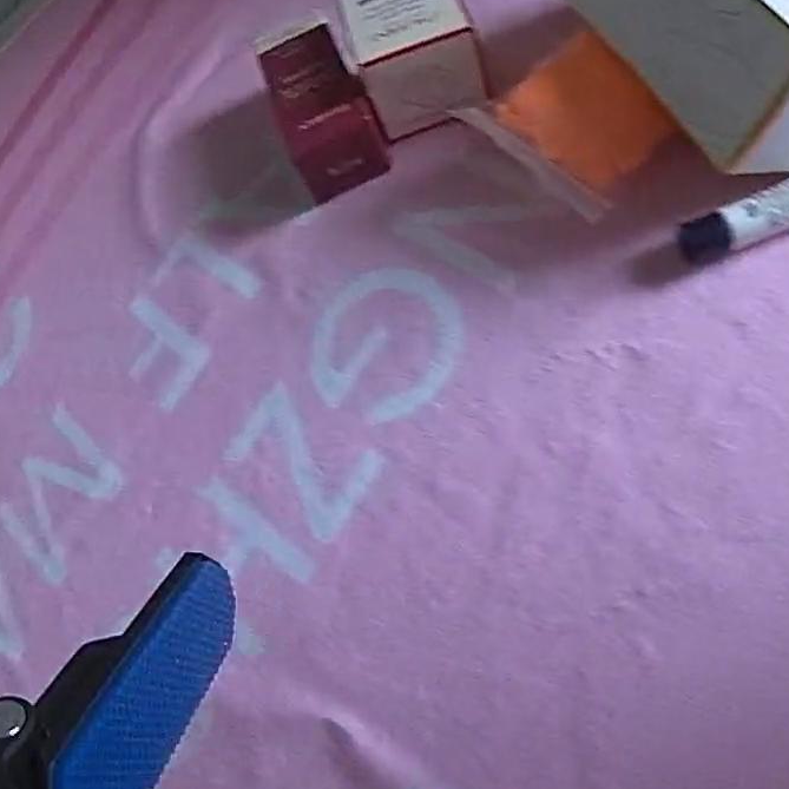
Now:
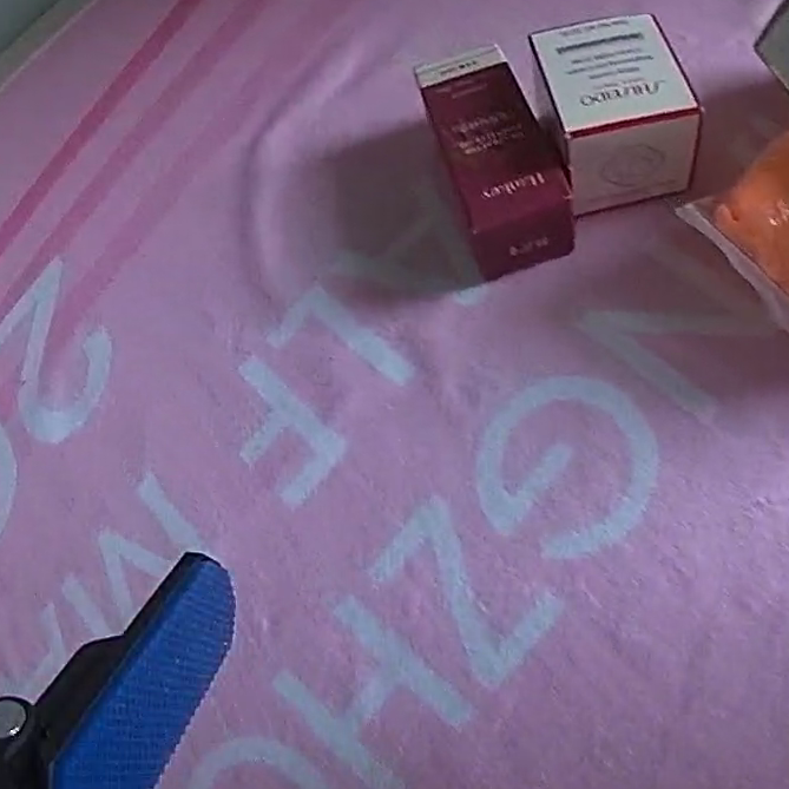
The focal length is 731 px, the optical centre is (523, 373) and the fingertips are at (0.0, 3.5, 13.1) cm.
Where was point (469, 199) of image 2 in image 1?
[291, 135]
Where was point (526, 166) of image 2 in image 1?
[335, 101]
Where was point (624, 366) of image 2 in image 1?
[432, 254]
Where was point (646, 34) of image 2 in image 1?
out of view
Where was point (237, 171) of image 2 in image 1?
[127, 155]
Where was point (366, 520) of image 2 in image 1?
[225, 412]
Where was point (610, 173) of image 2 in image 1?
[410, 97]
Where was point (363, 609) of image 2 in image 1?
[224, 485]
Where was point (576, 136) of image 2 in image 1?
[366, 67]
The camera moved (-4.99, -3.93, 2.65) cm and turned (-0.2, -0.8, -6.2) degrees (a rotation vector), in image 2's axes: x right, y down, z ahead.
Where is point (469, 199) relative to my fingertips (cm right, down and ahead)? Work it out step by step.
Match in image 1: (291, 135)
Lens distortion: too large to triangulate
Depth ≈ 19.7 cm
Right of the camera = (x - centre x) * depth / focal length = (469 - 523) * 19.7 / 731 = -1.5 cm
Down from the camera = (y - centre y) * depth / focal length = (199 - 373) * 19.7 / 731 = -4.7 cm
From the fingertips = (right, down, depth) - fingertips = (-1.5, -4.7, 19.7) - (0.0, 3.5, 13.1) = (-1.5, -8.2, 6.6) cm
Between the fingers? no
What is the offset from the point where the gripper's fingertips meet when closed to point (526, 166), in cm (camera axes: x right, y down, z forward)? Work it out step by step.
Match in image 1: (335, 101)
Lens distortion: too large to triangulate
Depth ≈ 19.8 cm
Right of the camera ≈ 0.1 cm
Down from the camera ≈ -5.8 cm
From the fingertips = (right, down, depth) - fingertips = (0.1, -5.8, 19.8) - (0.0, 3.5, 13.1) = (0.1, -9.3, 6.7) cm
Between the fingers? no
